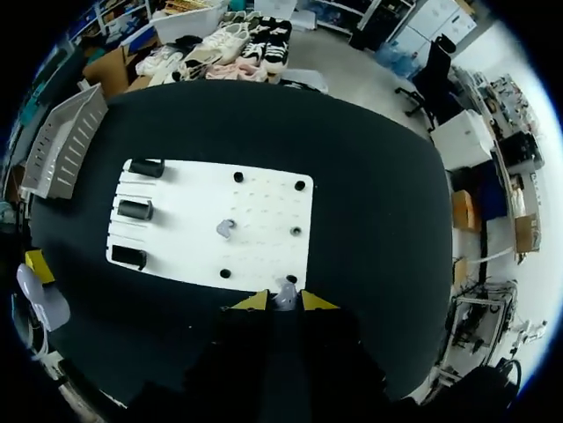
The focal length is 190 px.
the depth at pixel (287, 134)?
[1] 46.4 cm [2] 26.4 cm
[2] 26.4 cm
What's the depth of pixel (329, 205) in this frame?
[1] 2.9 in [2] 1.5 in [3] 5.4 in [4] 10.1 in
[4] 10.1 in
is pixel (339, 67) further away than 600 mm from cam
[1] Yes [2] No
[1] Yes
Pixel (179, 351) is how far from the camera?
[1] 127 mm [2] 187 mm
[2] 187 mm
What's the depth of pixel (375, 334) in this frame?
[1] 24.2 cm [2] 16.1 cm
[1] 24.2 cm
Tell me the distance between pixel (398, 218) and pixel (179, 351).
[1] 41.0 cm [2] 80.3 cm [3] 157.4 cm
[1] 41.0 cm
